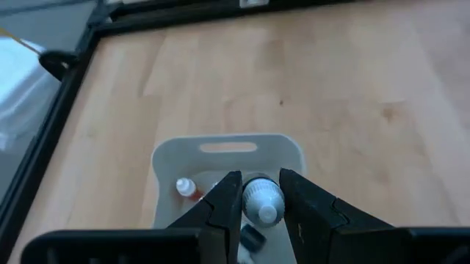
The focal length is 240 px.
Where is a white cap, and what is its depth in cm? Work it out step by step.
Pixel: (185, 184)
Endpoints: (176, 187), (195, 187)
Apparent span = 195 - 176 = 19 px
Actual span ≈ 1.9 cm
Distance = focal length * actual span / apparent span = 240 * 1.9 / 19 = 24.0 cm
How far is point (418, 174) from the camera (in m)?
0.24
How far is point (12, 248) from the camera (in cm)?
28.2
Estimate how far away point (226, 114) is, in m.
0.32
